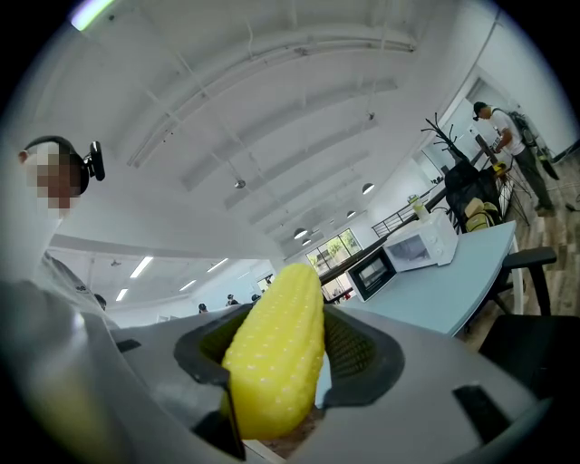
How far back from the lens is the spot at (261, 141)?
2.47 m
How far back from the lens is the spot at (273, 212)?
4.98 m
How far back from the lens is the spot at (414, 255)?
0.80 m
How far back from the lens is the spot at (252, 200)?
4.02 m
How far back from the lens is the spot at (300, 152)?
3.29 m
